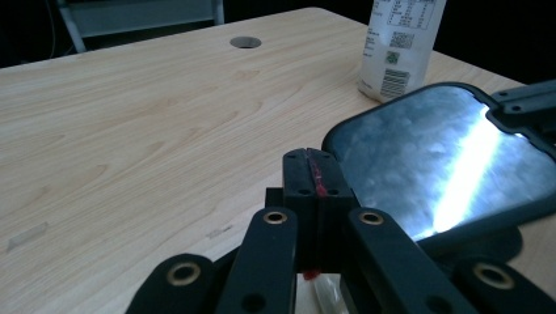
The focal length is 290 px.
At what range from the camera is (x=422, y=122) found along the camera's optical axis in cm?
11.0

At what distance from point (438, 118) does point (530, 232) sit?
0.186 m

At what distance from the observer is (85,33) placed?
1.331m

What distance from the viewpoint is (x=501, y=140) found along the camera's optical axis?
0.375ft

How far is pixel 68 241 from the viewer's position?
0.188 m

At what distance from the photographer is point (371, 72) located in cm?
32.1

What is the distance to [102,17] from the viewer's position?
4.369ft

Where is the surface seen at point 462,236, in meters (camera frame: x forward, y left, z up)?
(0.079, -0.052, -0.022)

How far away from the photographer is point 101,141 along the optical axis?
26.0 centimetres

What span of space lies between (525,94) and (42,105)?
1.286 ft

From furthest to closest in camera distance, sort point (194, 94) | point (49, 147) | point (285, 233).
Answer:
point (194, 94) → point (49, 147) → point (285, 233)

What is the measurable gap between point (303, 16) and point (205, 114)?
1.230 feet

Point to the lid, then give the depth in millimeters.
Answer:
(433, 162), 95 millimeters

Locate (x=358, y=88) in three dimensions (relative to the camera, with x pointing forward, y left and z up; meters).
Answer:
(0.355, -0.100, 0.086)

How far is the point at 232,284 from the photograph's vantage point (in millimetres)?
51

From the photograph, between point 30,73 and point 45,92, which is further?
point 30,73

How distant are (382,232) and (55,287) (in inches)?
7.69

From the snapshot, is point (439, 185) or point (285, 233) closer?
point (285, 233)
